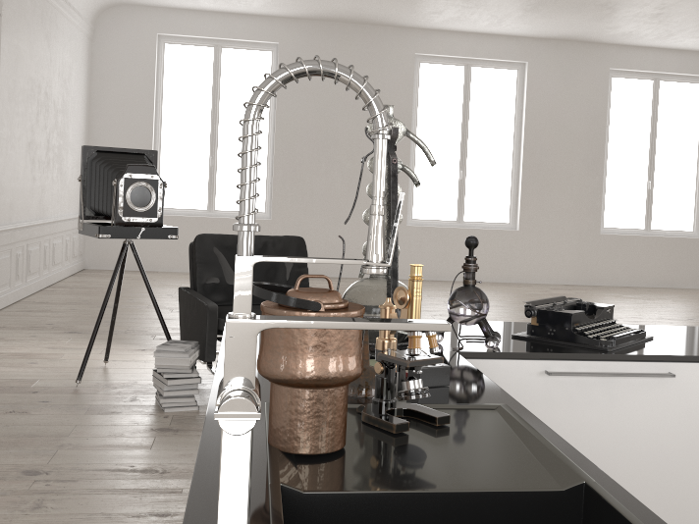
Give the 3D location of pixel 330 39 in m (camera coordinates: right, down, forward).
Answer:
(-0.29, -3.32, 12.86)

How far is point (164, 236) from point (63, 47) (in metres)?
6.07

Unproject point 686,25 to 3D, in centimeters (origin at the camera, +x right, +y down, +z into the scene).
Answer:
(463, -326, 1155)

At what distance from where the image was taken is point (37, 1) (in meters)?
9.42

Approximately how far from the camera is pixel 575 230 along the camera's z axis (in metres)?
13.5

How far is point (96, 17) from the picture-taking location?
12416 mm

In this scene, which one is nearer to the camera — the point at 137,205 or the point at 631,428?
the point at 631,428

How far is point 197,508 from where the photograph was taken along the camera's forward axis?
115 cm

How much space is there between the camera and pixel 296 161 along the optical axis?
1297 cm

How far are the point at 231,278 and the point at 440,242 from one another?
25.0 ft

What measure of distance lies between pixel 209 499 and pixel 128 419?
3.86 metres

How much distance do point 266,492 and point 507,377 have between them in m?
1.28

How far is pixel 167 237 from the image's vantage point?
5702 millimetres

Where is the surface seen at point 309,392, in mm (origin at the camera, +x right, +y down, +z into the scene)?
(-62, 204, 1381)

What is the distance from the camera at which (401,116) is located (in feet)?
42.9

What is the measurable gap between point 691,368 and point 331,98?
10.9 metres

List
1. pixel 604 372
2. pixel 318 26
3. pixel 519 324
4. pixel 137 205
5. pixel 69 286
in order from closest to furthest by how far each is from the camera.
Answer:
pixel 604 372, pixel 519 324, pixel 137 205, pixel 69 286, pixel 318 26

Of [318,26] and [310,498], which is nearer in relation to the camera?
[310,498]

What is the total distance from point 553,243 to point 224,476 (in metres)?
12.9

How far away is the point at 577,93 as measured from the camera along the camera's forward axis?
1334 cm

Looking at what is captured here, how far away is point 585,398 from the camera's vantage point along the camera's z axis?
2.40m

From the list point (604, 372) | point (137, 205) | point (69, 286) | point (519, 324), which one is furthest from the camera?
point (69, 286)

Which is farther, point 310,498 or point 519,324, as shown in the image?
point 519,324
